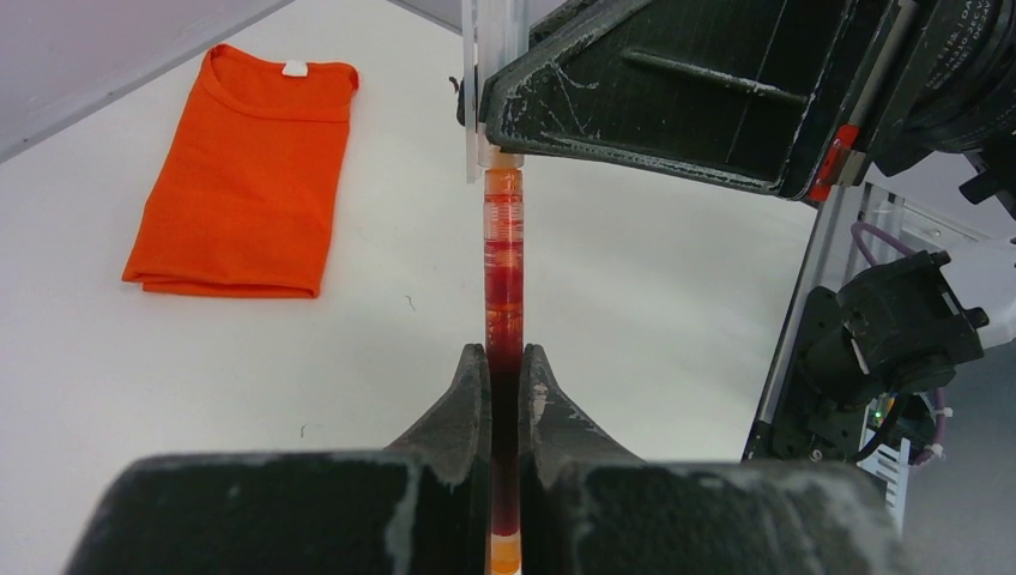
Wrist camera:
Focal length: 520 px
**What's the range from the camera to the orange shirt?**
44.6 cm

**The orange shirt width?**
15.3 cm

